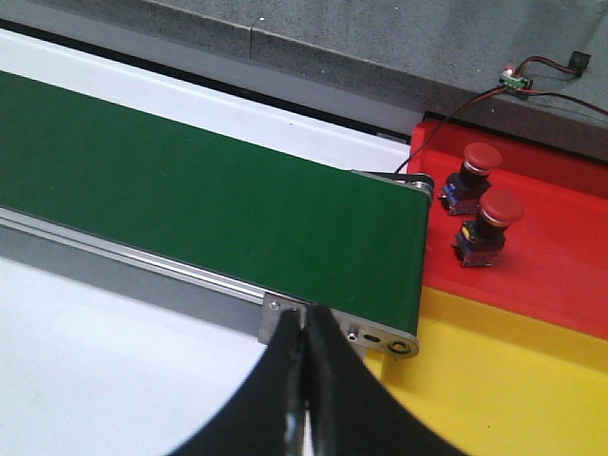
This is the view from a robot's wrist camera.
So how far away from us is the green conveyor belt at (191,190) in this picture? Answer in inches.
About 15.2 inches.

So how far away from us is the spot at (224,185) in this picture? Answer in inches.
About 15.5 inches.

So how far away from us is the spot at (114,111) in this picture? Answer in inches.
About 17.2 inches.

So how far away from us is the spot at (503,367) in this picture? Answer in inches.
About 15.5 inches.

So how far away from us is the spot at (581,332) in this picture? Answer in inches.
About 15.4 inches.

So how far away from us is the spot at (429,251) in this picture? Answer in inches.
About 18.5 inches.

